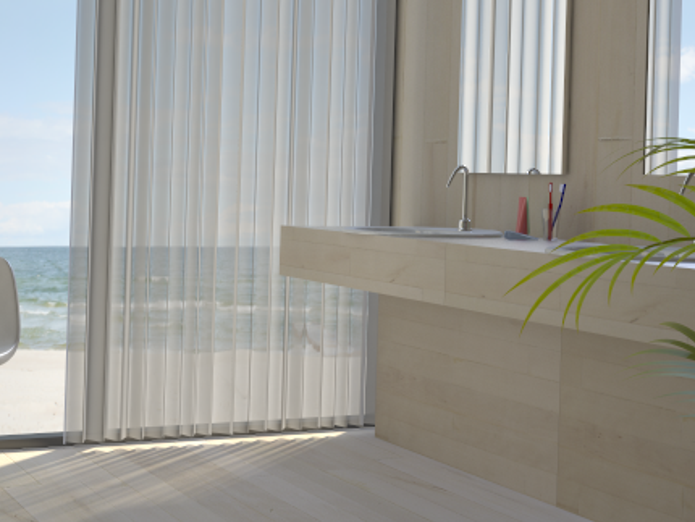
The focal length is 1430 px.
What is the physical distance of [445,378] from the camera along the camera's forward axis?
4.83 metres

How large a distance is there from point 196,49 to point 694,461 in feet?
7.67

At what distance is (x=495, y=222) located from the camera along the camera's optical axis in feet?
15.7

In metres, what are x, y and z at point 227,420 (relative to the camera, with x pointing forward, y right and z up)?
(5.14, -0.42, -0.56)

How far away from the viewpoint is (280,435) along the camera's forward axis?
17.4ft

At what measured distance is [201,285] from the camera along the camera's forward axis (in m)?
5.11

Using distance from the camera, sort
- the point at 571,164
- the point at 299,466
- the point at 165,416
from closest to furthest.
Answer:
the point at 571,164 < the point at 299,466 < the point at 165,416

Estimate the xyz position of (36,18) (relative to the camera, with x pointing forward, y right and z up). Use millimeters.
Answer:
(14783, -3191, 2497)

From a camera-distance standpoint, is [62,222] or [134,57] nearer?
[134,57]

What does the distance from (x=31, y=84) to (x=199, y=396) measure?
406 inches

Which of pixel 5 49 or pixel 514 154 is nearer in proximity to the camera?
pixel 514 154

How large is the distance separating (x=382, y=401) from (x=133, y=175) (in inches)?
47.9

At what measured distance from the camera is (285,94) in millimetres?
5159

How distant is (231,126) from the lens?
5082mm

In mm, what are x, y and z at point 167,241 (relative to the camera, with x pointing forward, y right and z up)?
(4981, -619, 70)

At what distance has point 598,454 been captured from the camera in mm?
4027

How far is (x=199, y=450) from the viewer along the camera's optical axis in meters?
5.00

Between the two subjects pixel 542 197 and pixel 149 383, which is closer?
pixel 542 197

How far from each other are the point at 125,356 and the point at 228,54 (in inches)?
43.9

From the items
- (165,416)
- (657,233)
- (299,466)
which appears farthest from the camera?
(165,416)

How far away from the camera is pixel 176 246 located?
5.03m

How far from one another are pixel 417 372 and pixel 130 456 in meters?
1.01

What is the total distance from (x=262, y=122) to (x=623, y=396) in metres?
1.85
